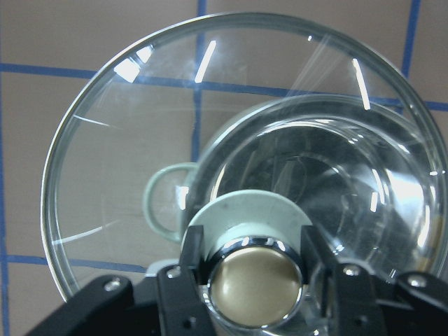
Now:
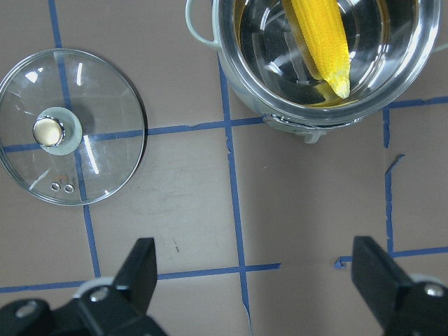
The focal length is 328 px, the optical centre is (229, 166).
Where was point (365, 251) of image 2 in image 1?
on the gripper
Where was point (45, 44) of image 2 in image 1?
out of view
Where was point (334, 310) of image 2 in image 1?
out of view
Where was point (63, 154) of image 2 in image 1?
out of view
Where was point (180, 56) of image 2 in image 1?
[126, 188]
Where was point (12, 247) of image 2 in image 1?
out of view
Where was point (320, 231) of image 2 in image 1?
out of view
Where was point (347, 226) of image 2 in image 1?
out of view
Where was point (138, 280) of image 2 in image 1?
on the gripper
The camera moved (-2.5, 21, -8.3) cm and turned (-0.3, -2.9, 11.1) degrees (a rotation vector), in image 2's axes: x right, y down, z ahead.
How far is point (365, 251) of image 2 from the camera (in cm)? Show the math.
Match in image 1: it moves with the camera, so can't triangulate
Depth ≈ 13.0 cm
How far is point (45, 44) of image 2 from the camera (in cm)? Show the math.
Match in image 1: out of view, so can't triangulate
Depth ≈ 48.9 cm
